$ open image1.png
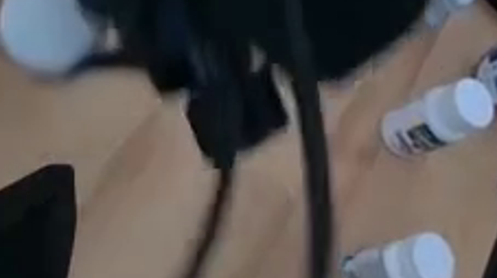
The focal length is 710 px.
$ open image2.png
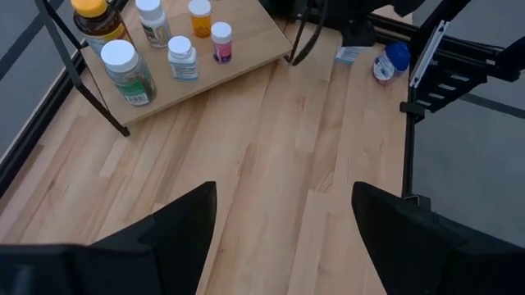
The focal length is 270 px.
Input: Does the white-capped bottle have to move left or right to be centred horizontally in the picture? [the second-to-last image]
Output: left
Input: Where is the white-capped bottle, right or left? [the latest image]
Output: left
